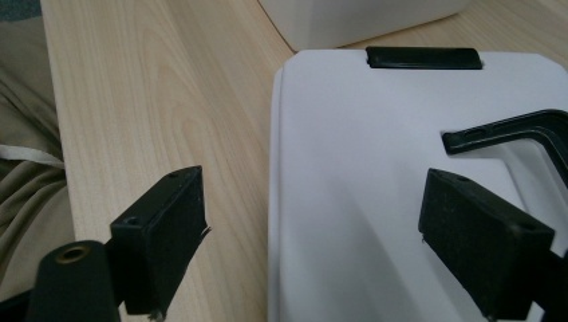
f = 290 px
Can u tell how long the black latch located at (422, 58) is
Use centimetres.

Maybe 6.8 cm.

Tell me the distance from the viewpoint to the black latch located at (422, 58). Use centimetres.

I'd estimate 17.3 cm.

